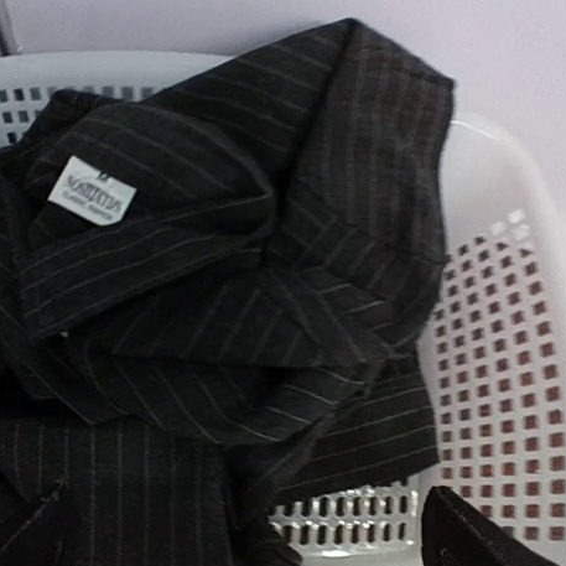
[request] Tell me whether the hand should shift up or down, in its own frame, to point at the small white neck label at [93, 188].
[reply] It's up.
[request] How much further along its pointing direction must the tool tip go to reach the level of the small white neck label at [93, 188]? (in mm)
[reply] Roughly 105mm.
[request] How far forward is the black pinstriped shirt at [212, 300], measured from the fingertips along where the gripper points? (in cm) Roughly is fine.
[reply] Estimated 8cm.
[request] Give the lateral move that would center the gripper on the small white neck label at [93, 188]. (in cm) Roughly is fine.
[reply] It's 7cm to the left.
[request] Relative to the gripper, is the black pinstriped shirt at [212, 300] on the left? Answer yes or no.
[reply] Yes
